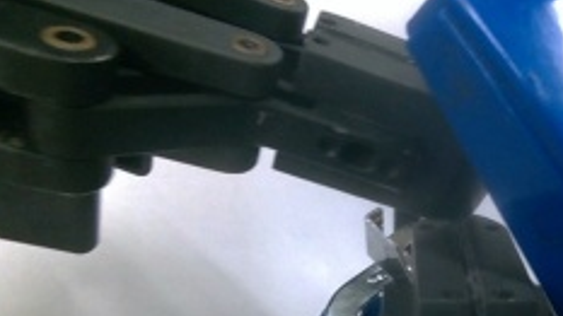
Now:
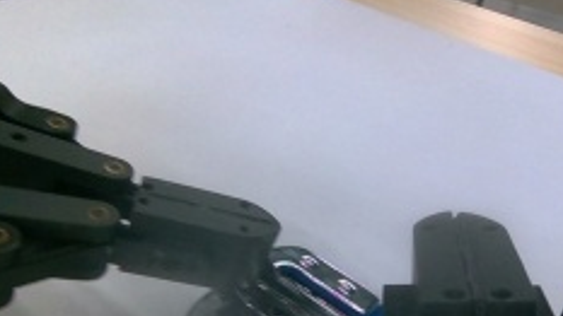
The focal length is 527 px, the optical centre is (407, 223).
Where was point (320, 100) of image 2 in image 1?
hidden
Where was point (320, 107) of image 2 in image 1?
hidden
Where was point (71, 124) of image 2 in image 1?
moved
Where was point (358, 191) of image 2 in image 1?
hidden
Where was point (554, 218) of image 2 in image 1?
out of view
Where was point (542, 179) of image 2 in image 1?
out of view
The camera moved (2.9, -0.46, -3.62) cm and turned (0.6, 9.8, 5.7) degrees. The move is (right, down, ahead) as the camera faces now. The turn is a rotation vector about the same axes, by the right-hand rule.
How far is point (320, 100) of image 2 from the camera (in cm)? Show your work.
Match in image 1: hidden, so can't triangulate
Depth by eye: about 29.0 cm
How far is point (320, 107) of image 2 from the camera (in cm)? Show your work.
Match in image 1: hidden, so can't triangulate
Depth by eye: about 28.5 cm
